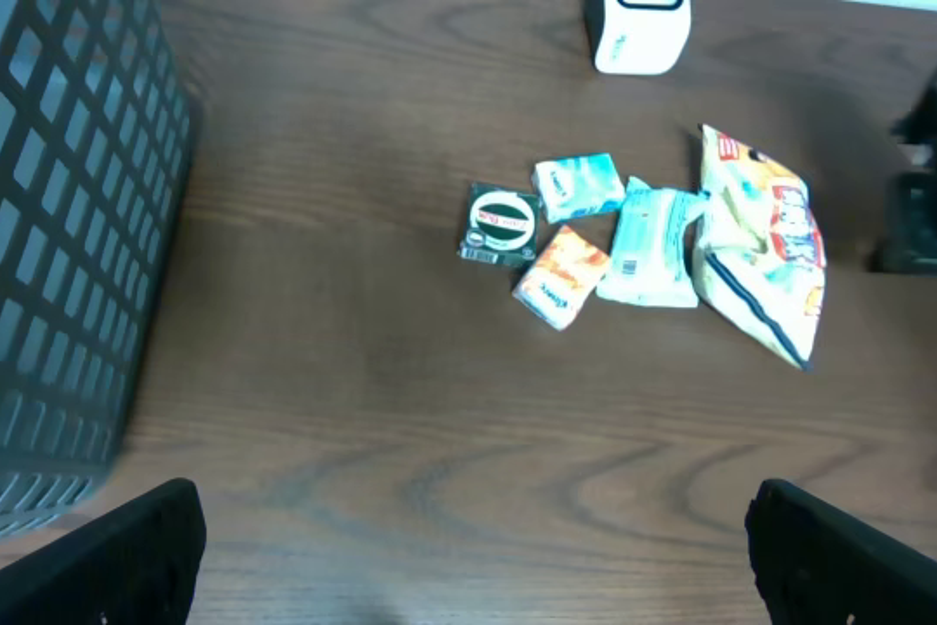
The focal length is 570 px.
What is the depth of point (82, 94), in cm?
27.9
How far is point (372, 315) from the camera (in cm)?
46.1
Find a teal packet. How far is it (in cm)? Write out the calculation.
Position in the image: (576, 181)
Endpoints: (540, 193), (621, 178)
Size in the image = √((621 − 540)² + (193 − 178)²) = 82 px
Actual size ≈ 7.5 cm
Distance from the camera = focal length × actual size / size in the image = 570 × 7.5 / 82 = 52.1 cm
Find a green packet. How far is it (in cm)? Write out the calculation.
Position in the image: (504, 217)
Endpoints: (494, 265), (509, 190)
Size in the image = √((509 − 494)² + (265 − 190)²) = 76 px
Actual size ≈ 6.7 cm
Distance from the camera = focal length × actual size / size in the image = 570 × 6.7 / 76 = 50.2 cm
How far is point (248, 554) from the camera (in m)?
0.39
